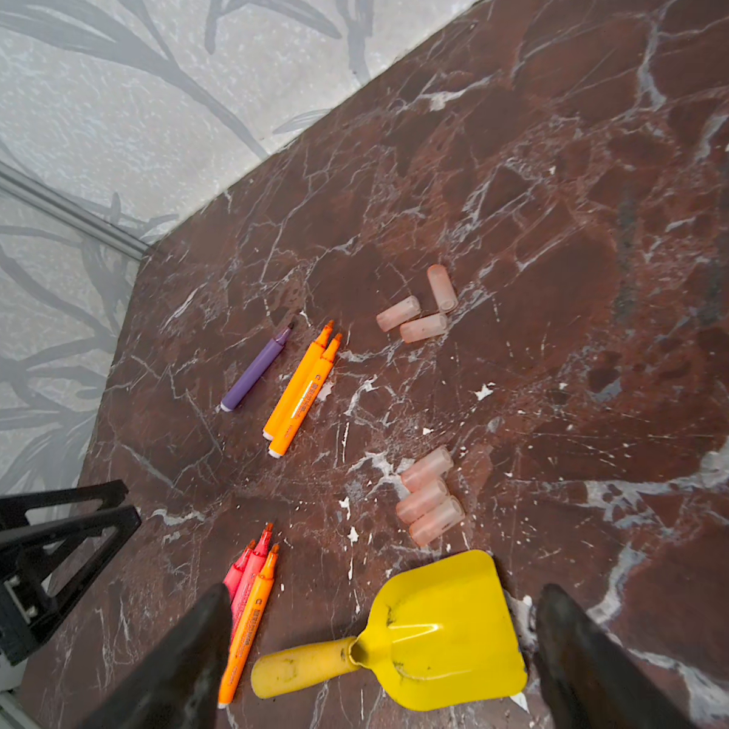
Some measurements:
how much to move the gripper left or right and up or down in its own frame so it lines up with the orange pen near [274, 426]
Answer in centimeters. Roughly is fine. Shift 10 centimeters left and 14 centimeters down.
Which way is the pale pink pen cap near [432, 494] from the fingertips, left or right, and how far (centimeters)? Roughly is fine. Just about 4 centimeters right.
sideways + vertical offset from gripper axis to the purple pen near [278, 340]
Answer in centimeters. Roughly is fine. Shift 10 centimeters left and 8 centimeters down.
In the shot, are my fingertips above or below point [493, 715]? The fingertips appear above point [493, 715] in the shot.
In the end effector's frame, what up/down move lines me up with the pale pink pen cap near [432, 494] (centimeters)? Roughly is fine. You'd move 11 centimeters down.
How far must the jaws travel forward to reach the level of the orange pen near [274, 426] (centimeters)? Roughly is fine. 27 centimeters along the approach axis.
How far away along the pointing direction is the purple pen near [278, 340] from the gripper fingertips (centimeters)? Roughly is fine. About 34 centimeters.
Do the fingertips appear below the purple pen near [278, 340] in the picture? Yes.
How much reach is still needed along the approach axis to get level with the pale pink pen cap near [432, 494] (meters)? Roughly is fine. Close to 0.15 meters.
